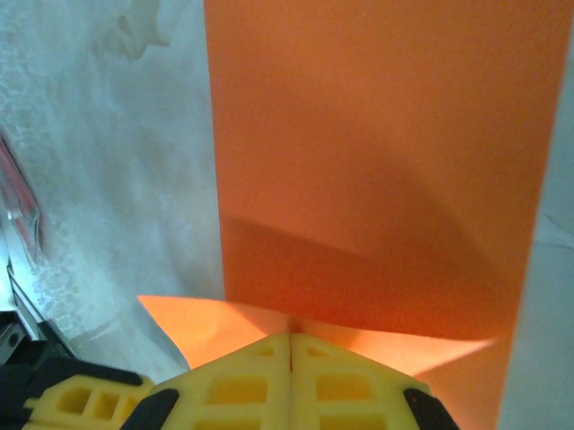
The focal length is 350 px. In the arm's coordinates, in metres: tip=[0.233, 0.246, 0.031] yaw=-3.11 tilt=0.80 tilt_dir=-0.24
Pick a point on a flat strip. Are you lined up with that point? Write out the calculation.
Flat strip: pixel (377, 162)
Going straight down, the gripper lands at: (337, 321)
Gap right in the picture ≈ 0.011 m
Gap up in the picture ≈ 0.049 m
Picture right, in the arm's axes = (cos(yaw), sin(yaw)) = (cos(-3.11), sin(-3.11)) = (-1.000, -0.032)
Picture up, in the arm's axes = (-sin(yaw), cos(yaw)) = (0.032, -1.000)
Move = gap right · picture right + gap up · picture up = 0.011 · (-1.000, -0.032) + 0.049 · (0.032, -1.000) = (-0.009, -0.049) m
Goal = tip + move = (0.233, 0.246) + (-0.009, -0.049) = (0.224, 0.197) m
Length of the move = √((-0.009)² + (-0.049)²) = 0.050 m
Lined up (within 0.02 m)? 0.050 ≥ 0.02, so no
